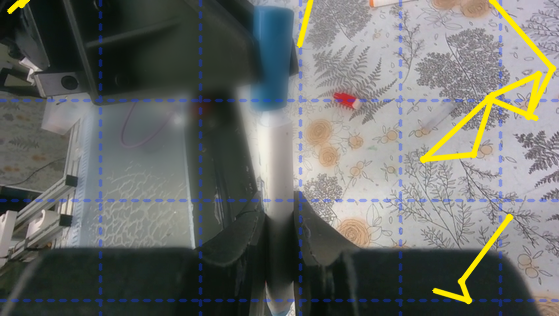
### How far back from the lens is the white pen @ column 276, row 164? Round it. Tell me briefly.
10 cm.

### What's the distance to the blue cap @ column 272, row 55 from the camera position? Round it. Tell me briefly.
8 cm from the camera.

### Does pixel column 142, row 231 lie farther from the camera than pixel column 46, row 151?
nope

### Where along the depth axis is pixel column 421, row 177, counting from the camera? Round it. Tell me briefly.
Looks like 31 cm.

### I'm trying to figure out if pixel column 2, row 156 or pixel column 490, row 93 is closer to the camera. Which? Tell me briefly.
Pixel column 490, row 93.

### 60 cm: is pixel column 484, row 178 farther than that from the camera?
nope

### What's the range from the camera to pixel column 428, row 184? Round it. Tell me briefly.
30 cm from the camera.

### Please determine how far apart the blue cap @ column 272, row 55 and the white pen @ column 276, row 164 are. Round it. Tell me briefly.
Somewhere around 4 cm.

